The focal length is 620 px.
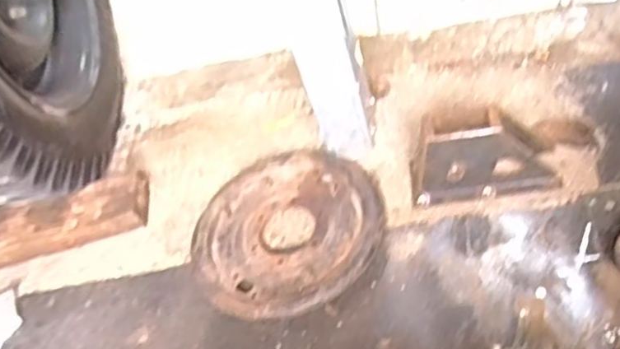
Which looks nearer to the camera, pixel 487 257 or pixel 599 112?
pixel 487 257

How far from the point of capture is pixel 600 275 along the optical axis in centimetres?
79.9

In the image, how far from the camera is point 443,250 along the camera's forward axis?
2.973 ft

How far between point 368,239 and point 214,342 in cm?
26.1

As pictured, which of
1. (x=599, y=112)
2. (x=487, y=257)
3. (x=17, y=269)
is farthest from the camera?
(x=17, y=269)

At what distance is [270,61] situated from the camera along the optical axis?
49.39 inches

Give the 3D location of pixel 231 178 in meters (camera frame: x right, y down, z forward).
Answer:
(-0.116, 0.010, 1.068)

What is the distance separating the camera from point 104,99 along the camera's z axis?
1.163 metres

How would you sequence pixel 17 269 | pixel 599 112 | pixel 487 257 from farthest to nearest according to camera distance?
pixel 17 269 > pixel 599 112 > pixel 487 257

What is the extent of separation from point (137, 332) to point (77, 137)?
1.011ft

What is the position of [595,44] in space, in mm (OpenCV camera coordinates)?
(524, -242, 1085)

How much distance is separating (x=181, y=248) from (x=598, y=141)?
2.265 ft

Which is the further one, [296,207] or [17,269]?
[17,269]

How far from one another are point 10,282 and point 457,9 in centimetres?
90.4

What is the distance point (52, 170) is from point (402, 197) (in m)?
0.496

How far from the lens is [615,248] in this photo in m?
0.787

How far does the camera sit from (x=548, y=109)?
40.26 inches

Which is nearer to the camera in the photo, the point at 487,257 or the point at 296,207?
the point at 487,257

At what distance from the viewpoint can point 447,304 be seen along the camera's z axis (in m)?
0.850

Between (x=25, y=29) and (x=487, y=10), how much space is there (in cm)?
76.3

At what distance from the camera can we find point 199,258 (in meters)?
0.983

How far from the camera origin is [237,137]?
1.141 metres

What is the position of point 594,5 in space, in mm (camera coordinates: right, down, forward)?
(547, -330, 1148)
